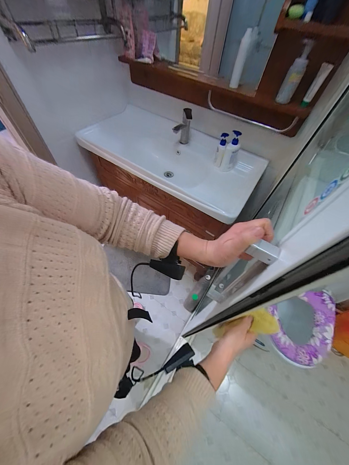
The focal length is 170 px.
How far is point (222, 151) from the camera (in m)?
0.89
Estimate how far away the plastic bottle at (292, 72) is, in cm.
62.7
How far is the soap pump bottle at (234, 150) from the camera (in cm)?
89.3
